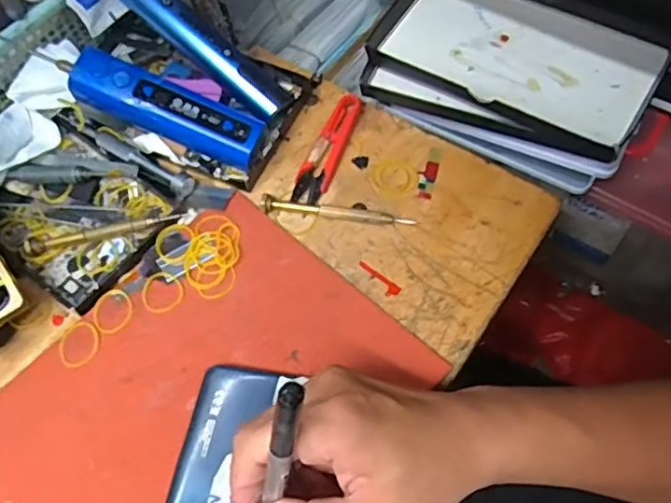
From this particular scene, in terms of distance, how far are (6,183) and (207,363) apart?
20.9 cm

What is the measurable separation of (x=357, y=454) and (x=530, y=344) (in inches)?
24.16

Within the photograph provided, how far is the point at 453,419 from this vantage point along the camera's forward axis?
0.296 m

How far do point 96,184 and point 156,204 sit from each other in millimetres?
49

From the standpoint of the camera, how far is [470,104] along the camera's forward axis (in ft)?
1.393

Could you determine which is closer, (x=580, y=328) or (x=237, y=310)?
(x=237, y=310)

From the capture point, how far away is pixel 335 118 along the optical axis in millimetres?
451

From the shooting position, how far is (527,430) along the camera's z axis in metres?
0.299

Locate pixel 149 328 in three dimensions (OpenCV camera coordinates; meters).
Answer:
(-0.119, 0.049, 0.398)

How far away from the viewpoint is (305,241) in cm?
41.8

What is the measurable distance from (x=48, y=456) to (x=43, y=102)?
0.255 m

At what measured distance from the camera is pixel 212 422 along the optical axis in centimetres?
35.6

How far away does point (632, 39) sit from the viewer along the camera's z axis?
413 millimetres

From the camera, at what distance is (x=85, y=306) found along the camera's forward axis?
16.08 inches

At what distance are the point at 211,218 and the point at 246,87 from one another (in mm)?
99

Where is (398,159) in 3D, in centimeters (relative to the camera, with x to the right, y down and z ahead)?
(4.7, -6.8, 43.8)

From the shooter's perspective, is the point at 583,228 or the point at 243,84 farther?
the point at 583,228

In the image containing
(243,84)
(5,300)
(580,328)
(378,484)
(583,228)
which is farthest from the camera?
(580,328)

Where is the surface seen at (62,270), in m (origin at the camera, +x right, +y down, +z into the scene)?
(-0.187, 0.013, 0.428)

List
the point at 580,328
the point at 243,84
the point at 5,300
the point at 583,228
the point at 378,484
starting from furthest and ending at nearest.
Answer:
the point at 580,328 → the point at 583,228 → the point at 243,84 → the point at 5,300 → the point at 378,484

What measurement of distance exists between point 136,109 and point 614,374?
0.667m

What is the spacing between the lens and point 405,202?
0.420 m
